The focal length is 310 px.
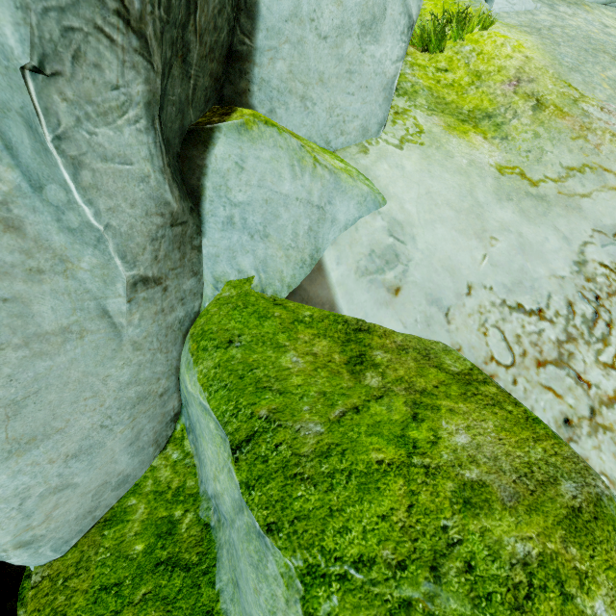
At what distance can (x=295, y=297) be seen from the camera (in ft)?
6.45

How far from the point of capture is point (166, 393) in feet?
6.02

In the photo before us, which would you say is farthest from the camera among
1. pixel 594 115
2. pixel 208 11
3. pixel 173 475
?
pixel 594 115

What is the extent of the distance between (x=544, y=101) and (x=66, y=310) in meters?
3.79

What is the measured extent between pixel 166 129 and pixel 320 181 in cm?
84

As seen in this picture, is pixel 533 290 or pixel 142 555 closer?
pixel 142 555

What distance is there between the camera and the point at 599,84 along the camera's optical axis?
9.46ft

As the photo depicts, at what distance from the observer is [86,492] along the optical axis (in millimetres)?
1580

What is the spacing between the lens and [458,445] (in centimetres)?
119

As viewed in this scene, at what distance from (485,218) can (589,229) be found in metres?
0.80

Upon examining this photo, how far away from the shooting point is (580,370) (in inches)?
70.6

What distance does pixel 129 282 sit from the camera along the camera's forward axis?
4.41ft

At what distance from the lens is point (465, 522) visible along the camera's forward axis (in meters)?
1.00

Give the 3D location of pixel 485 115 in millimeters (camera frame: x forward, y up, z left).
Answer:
(2635, 1651, -1519)

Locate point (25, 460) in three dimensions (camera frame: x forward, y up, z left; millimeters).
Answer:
(1264, -626, 1159)

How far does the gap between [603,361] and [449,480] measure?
149 centimetres

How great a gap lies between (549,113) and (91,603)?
4500 millimetres

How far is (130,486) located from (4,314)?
1.32 meters

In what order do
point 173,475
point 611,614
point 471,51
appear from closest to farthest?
point 611,614 → point 173,475 → point 471,51

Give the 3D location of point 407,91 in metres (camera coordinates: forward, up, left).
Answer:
(2.62, 1.84, -0.85)

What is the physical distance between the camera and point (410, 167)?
2219 mm

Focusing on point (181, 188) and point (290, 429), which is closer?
point (290, 429)

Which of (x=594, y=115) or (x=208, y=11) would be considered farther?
(x=594, y=115)
